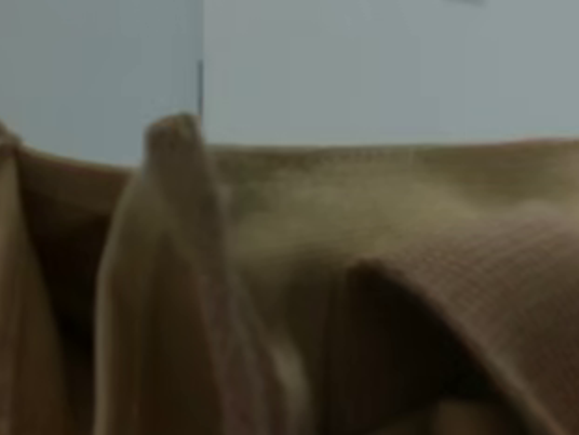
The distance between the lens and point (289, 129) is 93.7cm.
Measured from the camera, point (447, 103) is 88.7cm away.
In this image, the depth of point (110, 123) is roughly 85.7cm.
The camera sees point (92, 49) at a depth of 82.8cm.
